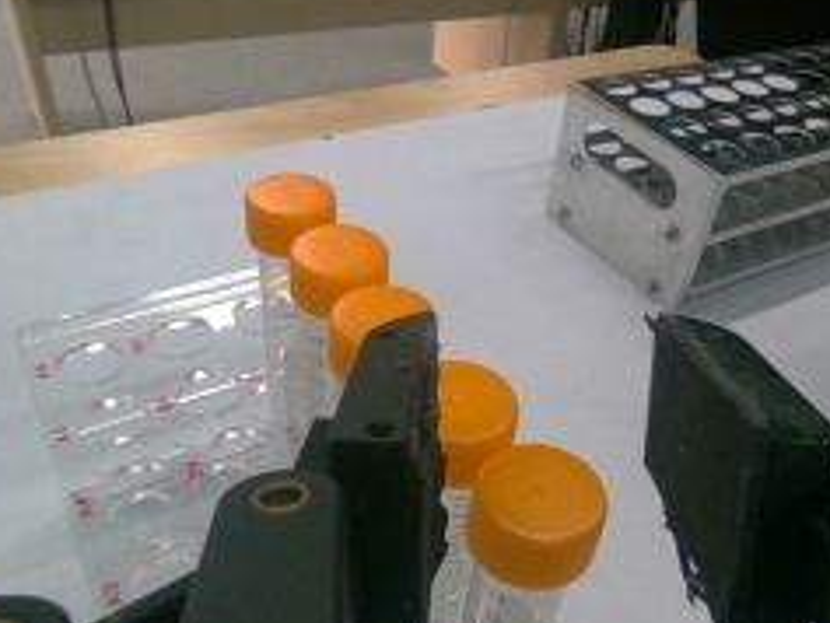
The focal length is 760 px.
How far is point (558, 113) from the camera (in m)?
0.52
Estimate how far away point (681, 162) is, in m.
0.33
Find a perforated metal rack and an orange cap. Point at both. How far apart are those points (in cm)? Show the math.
Perforated metal rack: pixel (740, 162), depth ≈ 32.1 cm
Orange cap: pixel (537, 502), depth ≈ 11.3 cm
Gap in the image plane ≈ 15.0 cm
Depth gap = 32.1 - 11.3 = 20.8 cm
Straight-line distance = √(gap in the image plane² + depth gap²) = √(15.0² + 20.8²) = 25.6 cm
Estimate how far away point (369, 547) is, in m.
0.08
